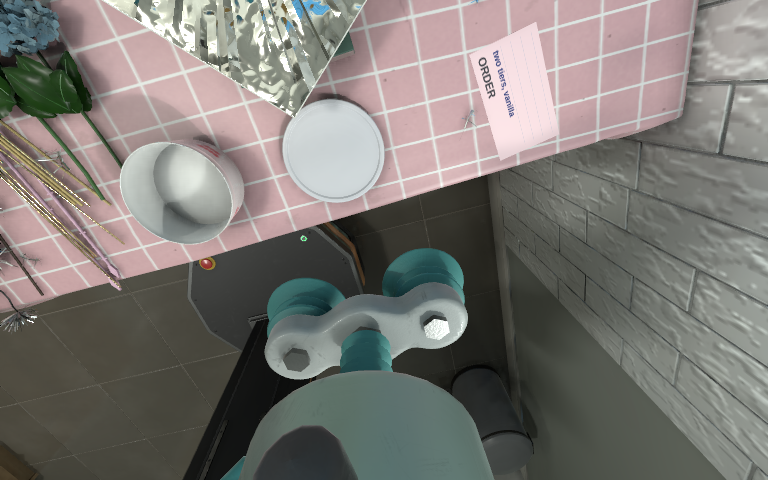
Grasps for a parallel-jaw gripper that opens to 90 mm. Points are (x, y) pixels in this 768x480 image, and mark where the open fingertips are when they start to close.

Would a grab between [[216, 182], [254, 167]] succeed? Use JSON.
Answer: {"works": true}

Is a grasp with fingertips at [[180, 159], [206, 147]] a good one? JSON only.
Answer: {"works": false, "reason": "finger_hits_object"}

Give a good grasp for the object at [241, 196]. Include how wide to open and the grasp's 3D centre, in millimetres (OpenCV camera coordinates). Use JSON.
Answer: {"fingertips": [[215, 170], [241, 159]], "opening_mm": 34, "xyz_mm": [-176, -85, 367]}

